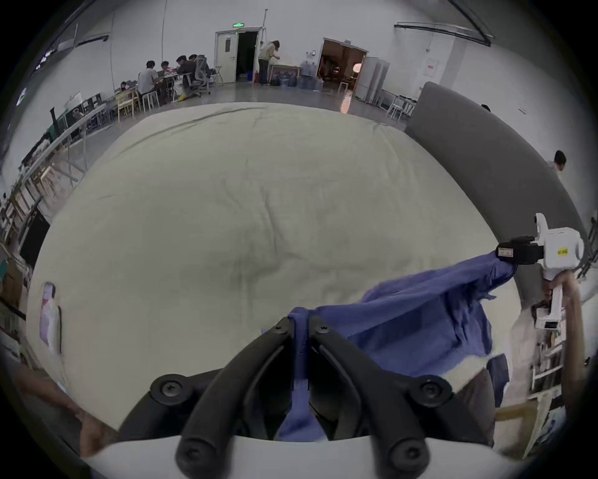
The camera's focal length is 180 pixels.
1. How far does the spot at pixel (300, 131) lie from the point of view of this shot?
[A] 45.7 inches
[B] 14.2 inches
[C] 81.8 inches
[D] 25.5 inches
D
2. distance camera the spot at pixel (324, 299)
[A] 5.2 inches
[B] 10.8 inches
B
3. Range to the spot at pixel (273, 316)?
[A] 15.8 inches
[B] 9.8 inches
B
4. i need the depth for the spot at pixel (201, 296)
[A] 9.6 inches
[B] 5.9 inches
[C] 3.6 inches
A
